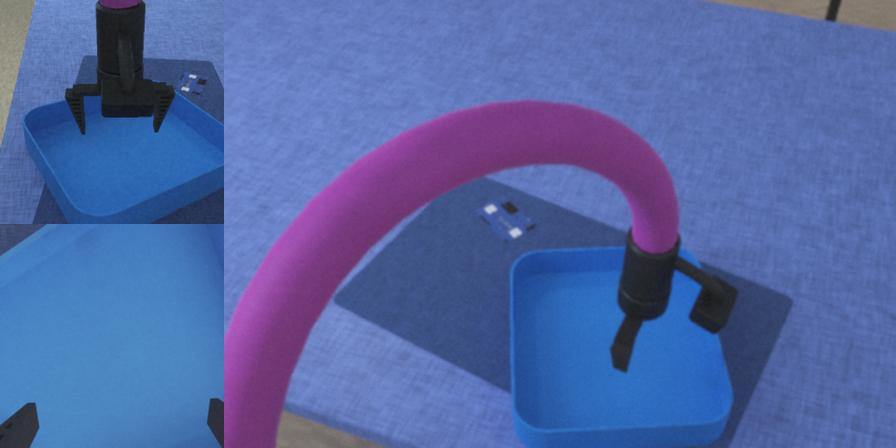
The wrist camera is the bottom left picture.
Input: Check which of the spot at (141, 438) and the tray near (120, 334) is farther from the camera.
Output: The spot at (141, 438) is further away.
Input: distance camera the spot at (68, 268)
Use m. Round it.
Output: Around 0.15 metres.
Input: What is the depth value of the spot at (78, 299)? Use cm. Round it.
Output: Depth: 15 centimetres.
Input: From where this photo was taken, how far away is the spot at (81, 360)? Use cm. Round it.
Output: Roughly 17 centimetres from the viewpoint.
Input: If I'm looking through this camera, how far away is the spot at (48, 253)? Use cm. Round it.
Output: Roughly 14 centimetres.
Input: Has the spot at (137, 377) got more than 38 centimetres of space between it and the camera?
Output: no
